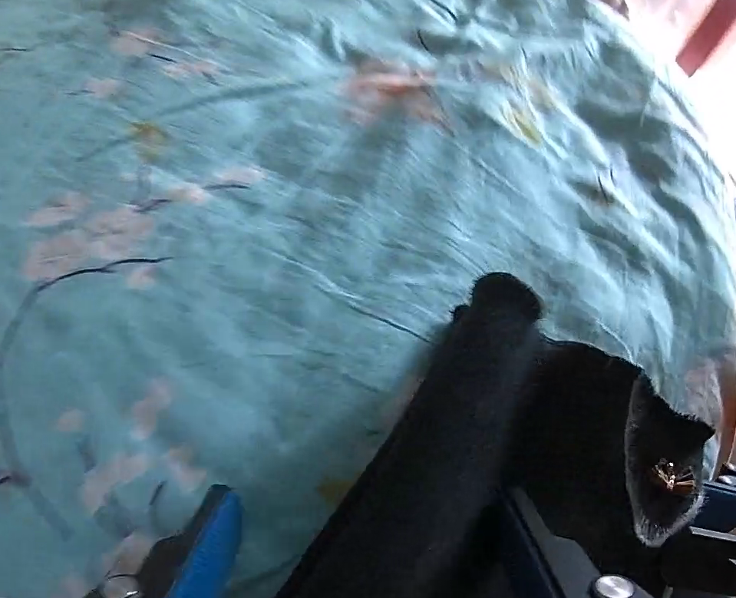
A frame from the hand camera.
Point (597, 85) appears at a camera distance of 25.3 centimeters.
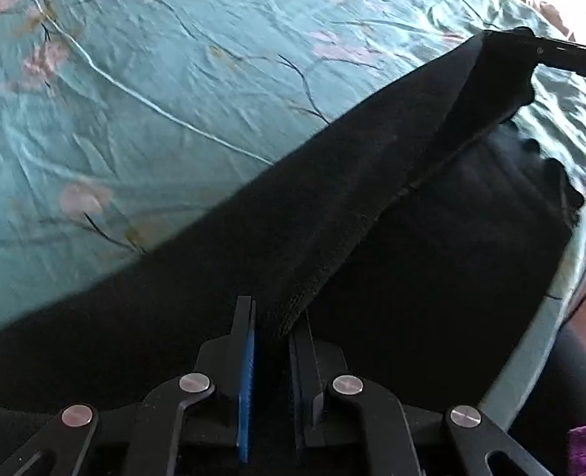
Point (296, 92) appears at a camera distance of 25.6 centimeters.
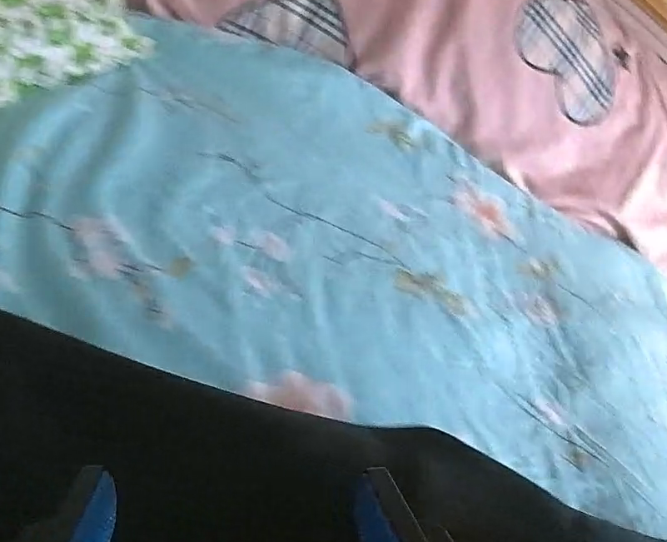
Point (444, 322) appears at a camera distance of 39.5 centimeters.
